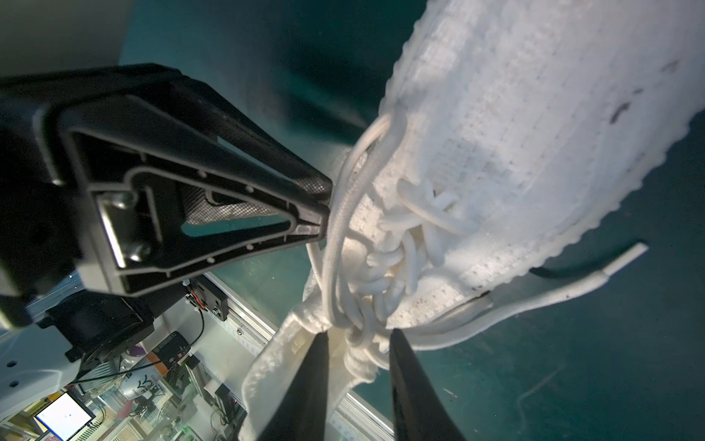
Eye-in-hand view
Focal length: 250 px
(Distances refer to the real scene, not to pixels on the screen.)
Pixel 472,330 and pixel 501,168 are 83 millimeters apart.
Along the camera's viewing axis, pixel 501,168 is 86 millimeters out.
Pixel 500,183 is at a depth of 87 millimeters.
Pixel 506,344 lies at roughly 155 millimeters from the camera.
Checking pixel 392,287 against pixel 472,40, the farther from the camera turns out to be pixel 392,287.
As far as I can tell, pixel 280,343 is 124 millimeters from the camera.
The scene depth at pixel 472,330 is 127 millimeters.
